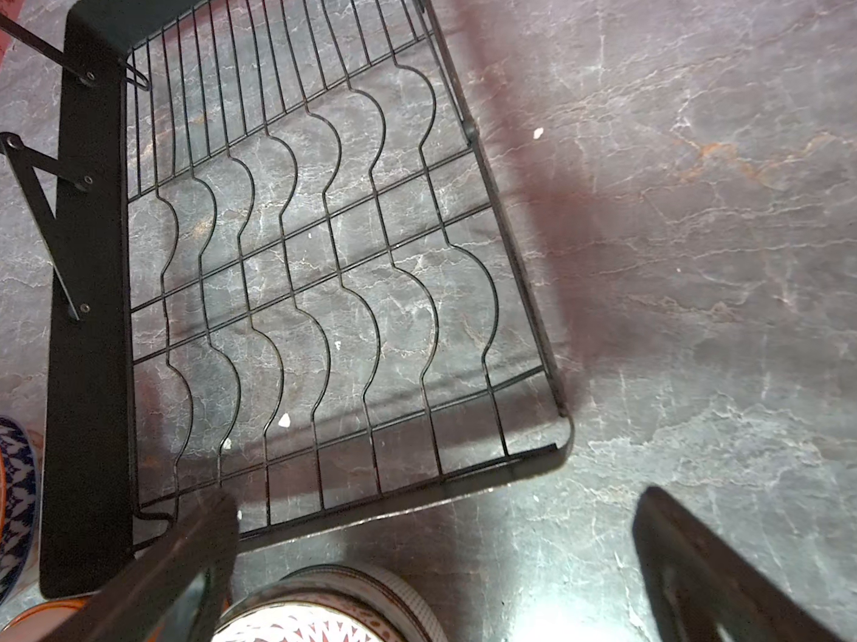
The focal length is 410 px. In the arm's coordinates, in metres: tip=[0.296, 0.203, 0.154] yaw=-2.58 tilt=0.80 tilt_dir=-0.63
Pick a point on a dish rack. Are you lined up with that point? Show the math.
Dish rack: at (301, 353)
Spot straight below the gripper: (515, 452)
Offset right in the image ≈ -0.143 m
Offset up in the image ≈ 0.053 m
Image right, in the arm's axes = (cos(yaw), sin(yaw)) = (cos(-2.58), sin(-2.58)) = (-0.846, -0.533)
Image up, in the arm's axes = (-sin(yaw), cos(yaw)) = (0.533, -0.846)
Move = offset right * image right + offset up * image up = -0.143 * (-0.846, -0.533) + 0.053 * (0.533, -0.846) = (0.149, 0.031) m
New position = tip + move = (0.296, 0.203) + (0.149, 0.031) = (0.445, 0.234) m
Distance to move = sqrt(0.149^2 + 0.031^2) = 0.152 m
Lined up (within 0.02 m)? 0.152 >= 0.02, so no
